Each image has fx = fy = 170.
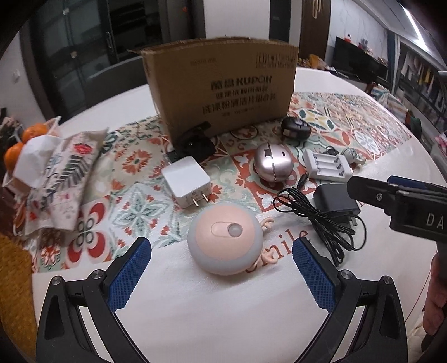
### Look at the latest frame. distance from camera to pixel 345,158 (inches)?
around 8.5 inches

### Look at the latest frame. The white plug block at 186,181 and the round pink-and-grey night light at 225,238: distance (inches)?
around 3.2 inches

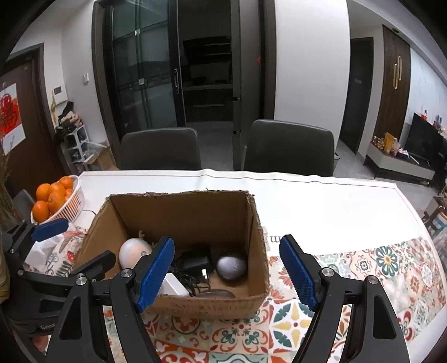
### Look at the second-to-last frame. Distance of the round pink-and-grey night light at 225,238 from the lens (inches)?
around 5.4 inches

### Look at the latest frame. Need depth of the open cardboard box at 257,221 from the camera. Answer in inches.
around 7.5 inches

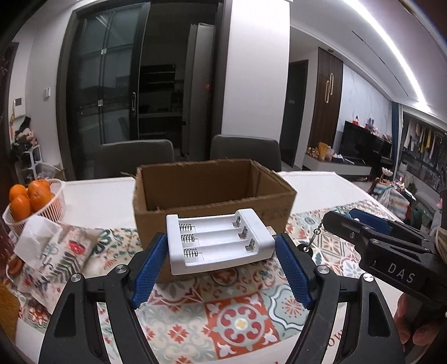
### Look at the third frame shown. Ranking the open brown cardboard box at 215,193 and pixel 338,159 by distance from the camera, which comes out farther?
pixel 338,159

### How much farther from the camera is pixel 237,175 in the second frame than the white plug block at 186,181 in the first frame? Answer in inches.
13.1 inches

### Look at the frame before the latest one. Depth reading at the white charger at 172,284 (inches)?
around 8.7 inches

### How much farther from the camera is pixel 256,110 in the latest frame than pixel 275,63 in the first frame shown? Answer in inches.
45.7 inches

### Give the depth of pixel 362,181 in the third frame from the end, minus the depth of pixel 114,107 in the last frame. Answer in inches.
-40.7 inches

